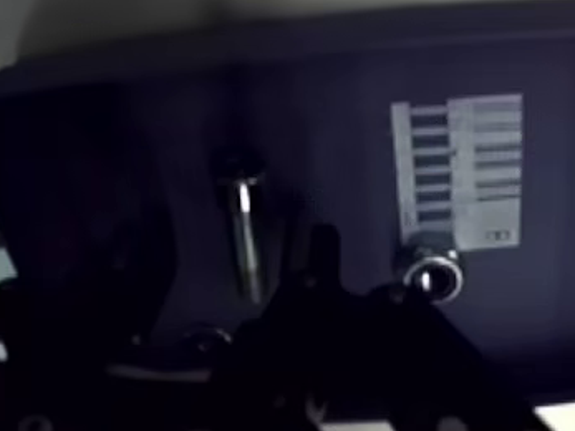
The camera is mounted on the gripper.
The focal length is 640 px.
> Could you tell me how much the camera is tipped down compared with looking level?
56 degrees.
